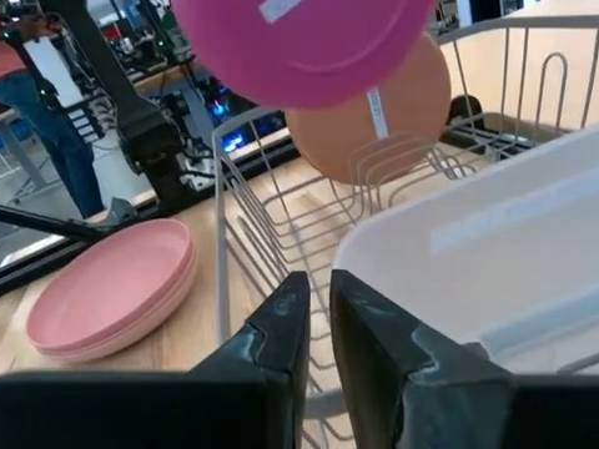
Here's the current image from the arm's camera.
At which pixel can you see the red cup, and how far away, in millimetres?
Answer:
red cup not visible
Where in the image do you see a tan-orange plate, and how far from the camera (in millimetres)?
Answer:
372,119, 380 millimetres
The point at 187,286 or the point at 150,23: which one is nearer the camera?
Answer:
point at 187,286
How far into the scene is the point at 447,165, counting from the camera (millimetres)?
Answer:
467
